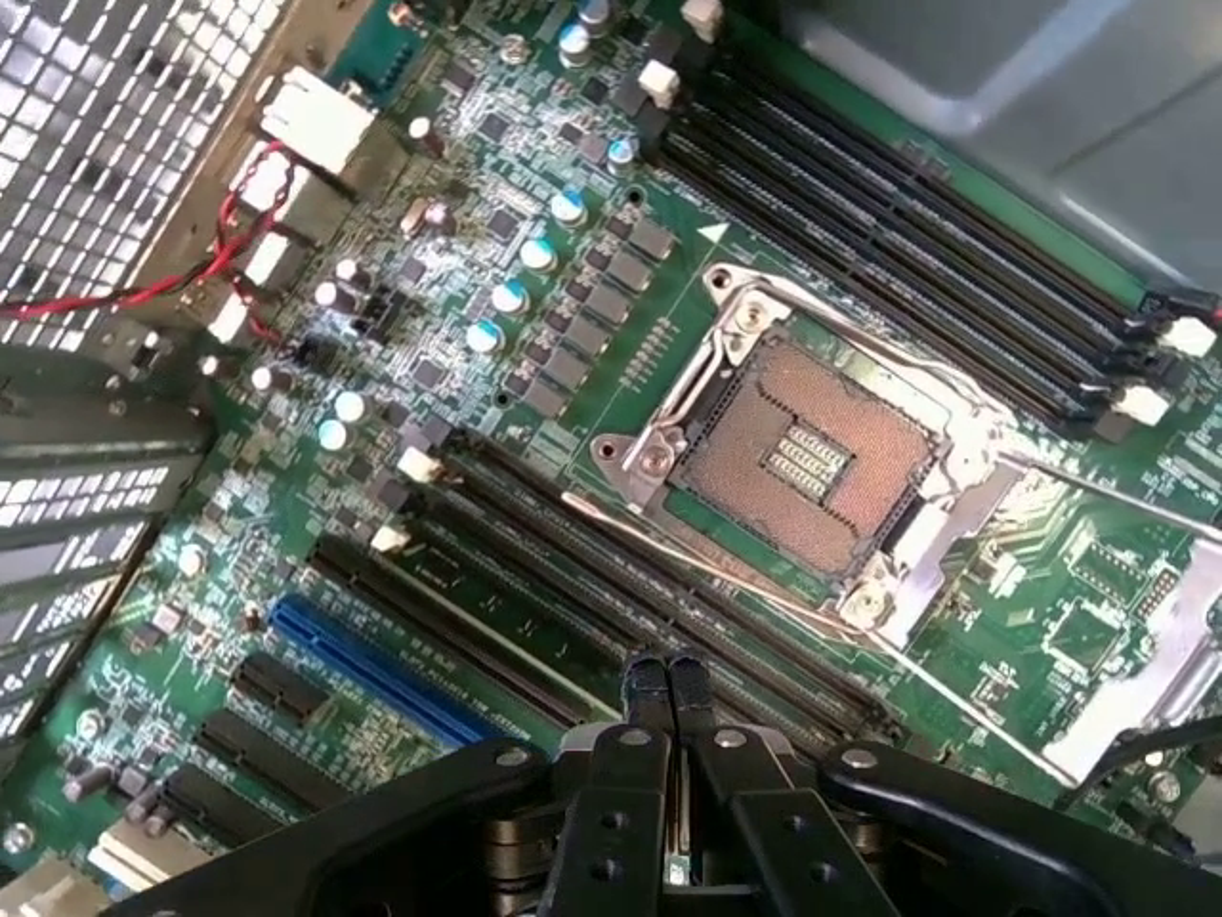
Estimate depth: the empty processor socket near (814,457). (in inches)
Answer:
It's 8.2 in away.
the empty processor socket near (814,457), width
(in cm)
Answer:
I'd estimate 5.9 cm.
